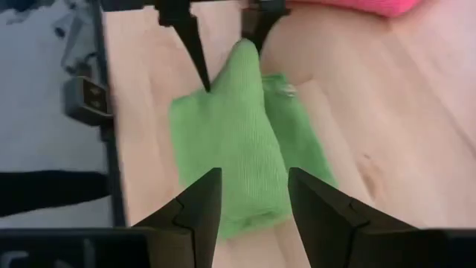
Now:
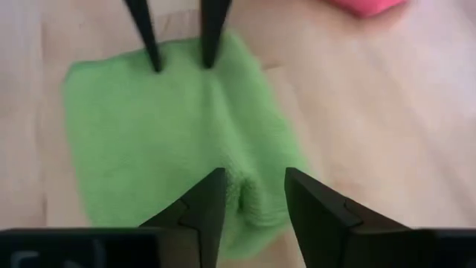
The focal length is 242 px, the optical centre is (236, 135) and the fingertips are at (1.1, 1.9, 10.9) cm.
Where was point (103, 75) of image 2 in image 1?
[189, 106]
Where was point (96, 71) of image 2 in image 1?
[185, 103]
